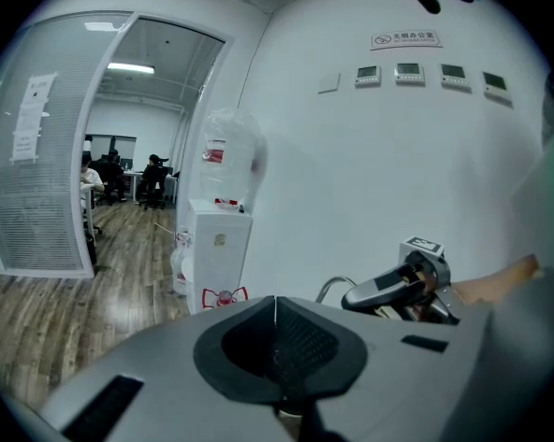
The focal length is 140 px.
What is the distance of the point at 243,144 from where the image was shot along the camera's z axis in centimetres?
59.2

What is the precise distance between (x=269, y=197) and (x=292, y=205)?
0.468 ft

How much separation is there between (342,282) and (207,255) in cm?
58.7

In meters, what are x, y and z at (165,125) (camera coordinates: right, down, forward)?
(-3.124, -2.755, 2.945)

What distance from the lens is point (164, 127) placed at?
2949 millimetres

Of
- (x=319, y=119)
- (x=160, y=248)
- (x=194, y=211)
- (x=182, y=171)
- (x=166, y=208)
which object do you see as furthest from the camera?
(x=166, y=208)

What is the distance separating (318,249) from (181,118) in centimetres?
504.7

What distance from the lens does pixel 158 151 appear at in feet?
10.085

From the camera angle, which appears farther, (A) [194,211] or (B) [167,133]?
(B) [167,133]

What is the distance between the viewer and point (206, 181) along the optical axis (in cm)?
60.7

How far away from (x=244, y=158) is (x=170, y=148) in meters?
4.327

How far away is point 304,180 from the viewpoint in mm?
504

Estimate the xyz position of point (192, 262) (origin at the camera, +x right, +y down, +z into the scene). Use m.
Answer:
(-0.406, 0.195, 0.599)

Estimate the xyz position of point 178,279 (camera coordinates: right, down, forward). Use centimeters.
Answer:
(-78.4, 46.3, 92.8)

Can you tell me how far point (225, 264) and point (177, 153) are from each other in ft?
14.375

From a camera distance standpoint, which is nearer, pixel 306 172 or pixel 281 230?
pixel 306 172

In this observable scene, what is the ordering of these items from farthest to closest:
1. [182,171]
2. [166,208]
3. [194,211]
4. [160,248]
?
[166,208], [160,248], [182,171], [194,211]

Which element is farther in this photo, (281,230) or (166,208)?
(166,208)

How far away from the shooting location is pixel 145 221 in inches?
79.71

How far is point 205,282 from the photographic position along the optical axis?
0.659 metres

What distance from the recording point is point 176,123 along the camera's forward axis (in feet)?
10.248

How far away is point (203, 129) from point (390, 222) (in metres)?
1.334

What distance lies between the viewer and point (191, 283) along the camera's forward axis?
2.138 feet
